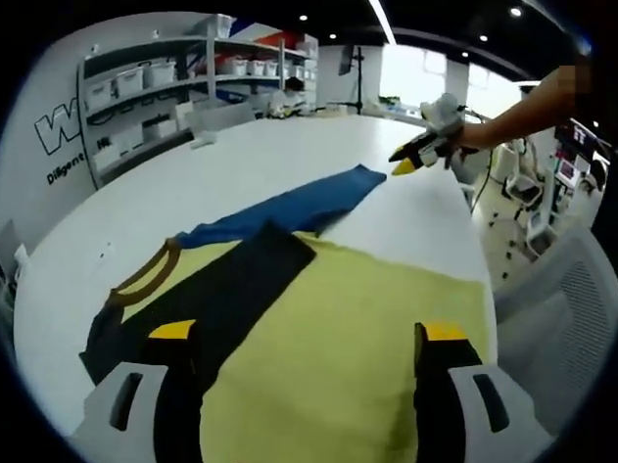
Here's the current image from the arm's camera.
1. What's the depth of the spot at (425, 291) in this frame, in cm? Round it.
Roughly 20 cm from the viewpoint.
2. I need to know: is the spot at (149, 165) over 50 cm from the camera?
yep
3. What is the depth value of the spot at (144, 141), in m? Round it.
1.55 m or so.
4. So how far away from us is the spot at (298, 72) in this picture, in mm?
Roughly 3115 mm.
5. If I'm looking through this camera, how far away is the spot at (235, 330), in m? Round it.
0.17 m from the camera.
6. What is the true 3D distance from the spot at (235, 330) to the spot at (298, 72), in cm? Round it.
Roughly 428 cm in a straight line.
